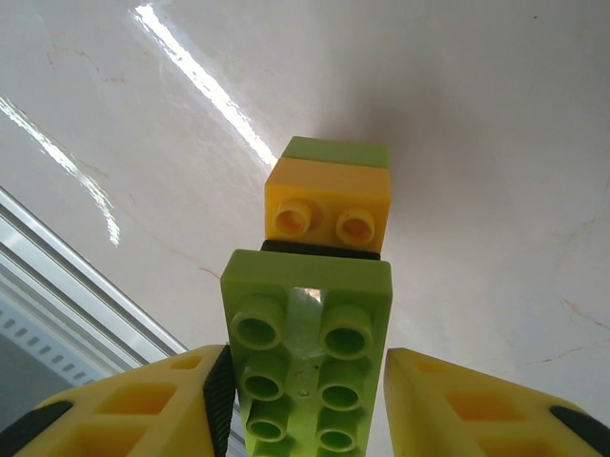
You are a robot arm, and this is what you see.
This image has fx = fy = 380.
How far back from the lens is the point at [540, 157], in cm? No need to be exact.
Approx. 15 cm.
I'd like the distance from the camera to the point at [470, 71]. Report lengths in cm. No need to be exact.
Approx. 14 cm.
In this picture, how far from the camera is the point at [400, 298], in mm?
Approx. 202 mm.
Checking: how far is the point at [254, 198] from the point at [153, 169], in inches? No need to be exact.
Approx. 2 in.
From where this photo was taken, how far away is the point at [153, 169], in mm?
Approx. 188 mm.
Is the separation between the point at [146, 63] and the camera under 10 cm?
No.
